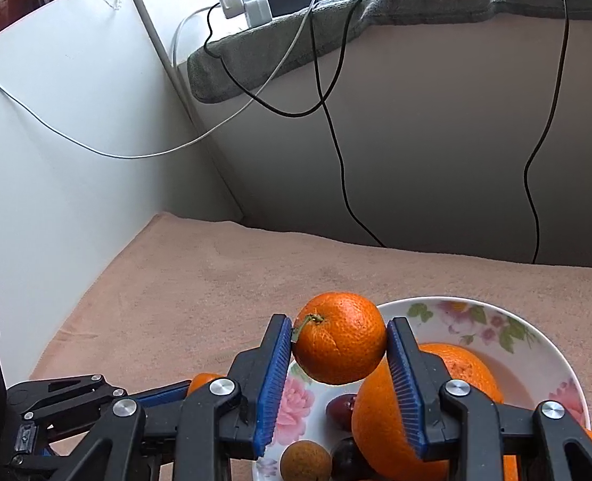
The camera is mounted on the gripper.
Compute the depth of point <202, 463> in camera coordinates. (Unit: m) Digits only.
0.055

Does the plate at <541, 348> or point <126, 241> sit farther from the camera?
point <126, 241>

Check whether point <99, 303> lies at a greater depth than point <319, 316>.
yes

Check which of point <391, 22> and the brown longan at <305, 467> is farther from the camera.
point <391, 22>

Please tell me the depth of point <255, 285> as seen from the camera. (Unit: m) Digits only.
0.297

